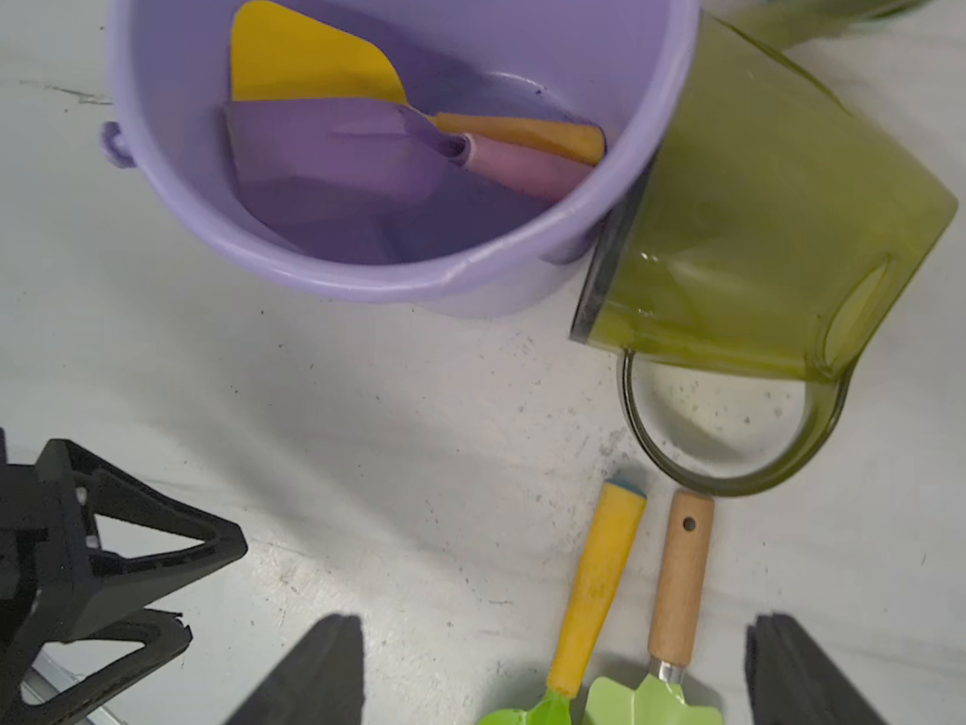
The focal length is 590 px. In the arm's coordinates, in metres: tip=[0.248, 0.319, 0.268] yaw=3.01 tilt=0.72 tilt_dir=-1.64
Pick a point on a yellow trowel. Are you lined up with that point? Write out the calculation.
Yellow trowel: at (300, 53)
Going straight down, the gripper lands at: (582, 522)
Error right in the image ≈ -0.131 m
Error up in the image ≈ 0.202 m
Image right, in the arm's axes = (cos(yaw), sin(yaw)) = (cos(3.01), sin(3.01)) = (-0.991, 0.131)
Image up, in the arm's axes = (-sin(yaw), cos(yaw)) = (-0.131, -0.991)
Move = error right × image right + error up × image up = -0.131 × (-0.991, 0.131) + 0.202 × (-0.131, -0.991) = (0.103, -0.217) m
New position = tip + move = (0.248, 0.319) + (0.103, -0.217) = (0.351, 0.102) m
Length of the move = √(0.103² + (-0.217)²) = 0.240 m
Lined up (within 0.02 m)? 0.240 ≥ 0.02, so no
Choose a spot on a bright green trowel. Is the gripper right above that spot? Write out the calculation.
Bright green trowel: at (596, 587)
Going straight down, the gripper lands at: (582, 522)
Error right in the image ≈ 0.008 m
Error up in the image ≈ -0.028 m
Image right, in the arm's axes = (cos(yaw), sin(yaw)) = (cos(3.01), sin(3.01)) = (-0.991, 0.131)
Image up, in the arm's axes = (-sin(yaw), cos(yaw)) = (-0.131, -0.991)
Move = error right × image right + error up × image up = 0.008 × (-0.991, 0.131) + (-0.028) × (-0.131, -0.991) = (-0.004, 0.029) m
New position = tip + move = (0.248, 0.319) + (-0.004, 0.029) = (0.244, 0.348) m
Length of the move = √((-0.004)² + 0.029²) = 0.029 m
Lined up (within 0.02 m)? 0.029 ≥ 0.02, so no
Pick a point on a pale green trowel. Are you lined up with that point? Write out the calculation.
Pale green trowel: at (678, 587)
Going straight down, the gripper lands at: (582, 522)
Error right in the image ≈ 0.050 m
Error up in the image ≈ -0.028 m
Image right, in the arm's axes = (cos(yaw), sin(yaw)) = (cos(3.01), sin(3.01)) = (-0.991, 0.131)
Image up, in the arm's axes = (-sin(yaw), cos(yaw)) = (-0.131, -0.991)
Move = error right × image right + error up × image up = 0.050 × (-0.991, 0.131) + (-0.028) × (-0.131, -0.991) = (-0.046, 0.034) m
New position = tip + move = (0.248, 0.319) + (-0.046, 0.034) = (0.202, 0.353) m
Length of the move = √((-0.046)² + 0.034²) = 0.057 m
Lined up (within 0.02 m)? 0.057 ≥ 0.02, so no
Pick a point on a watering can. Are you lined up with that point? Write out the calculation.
Watering can: at (770, 217)
Going straight down, the gripper lands at: (582, 522)
Error right in the image ≈ 0.086 m
Error up in the image ≈ 0.131 m
Image right, in the arm's axes = (cos(yaw), sin(yaw)) = (cos(3.01), sin(3.01)) = (-0.991, 0.131)
Image up, in the arm's axes = (-sin(yaw), cos(yaw)) = (-0.131, -0.991)
Move = error right × image right + error up × image up = 0.086 × (-0.991, 0.131) + 0.131 × (-0.131, -0.991) = (-0.102, -0.119) m
New position = tip + move = (0.248, 0.319) + (-0.102, -0.119) = (0.146, 0.200) m
Length of the move = √((-0.102)² + (-0.119)²) = 0.157 m
Lined up (within 0.02 m)? 0.157 ≥ 0.02, so no
